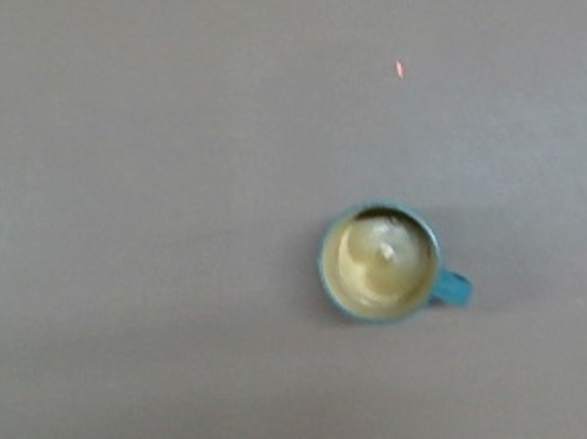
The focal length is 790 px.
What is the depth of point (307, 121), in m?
0.63
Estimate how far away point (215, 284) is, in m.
0.62
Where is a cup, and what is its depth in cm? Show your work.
Location: (383, 272)
Edges: (377, 202), (404, 318)
Apparent size = sqrt((404 - 377)**2 + (318 - 202)**2) = 119 px
True size ~ 8.9 cm
Distance from the camera = focal length * true size / apparent size = 790 * 8.9 / 119 = 59.1 cm
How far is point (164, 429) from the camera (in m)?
0.62
